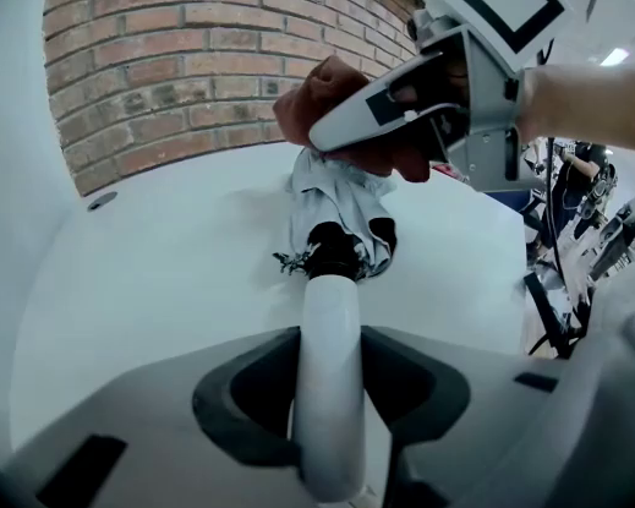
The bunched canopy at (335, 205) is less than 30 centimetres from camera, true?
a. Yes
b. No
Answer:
a. Yes
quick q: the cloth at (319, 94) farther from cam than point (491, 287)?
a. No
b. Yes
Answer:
a. No
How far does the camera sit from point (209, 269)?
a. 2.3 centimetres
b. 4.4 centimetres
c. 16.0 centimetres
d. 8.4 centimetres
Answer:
c. 16.0 centimetres
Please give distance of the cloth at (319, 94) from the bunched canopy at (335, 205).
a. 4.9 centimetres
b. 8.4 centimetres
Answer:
b. 8.4 centimetres
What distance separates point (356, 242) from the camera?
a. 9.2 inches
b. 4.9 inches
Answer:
b. 4.9 inches
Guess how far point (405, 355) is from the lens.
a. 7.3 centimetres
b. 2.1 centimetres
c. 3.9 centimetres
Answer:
a. 7.3 centimetres
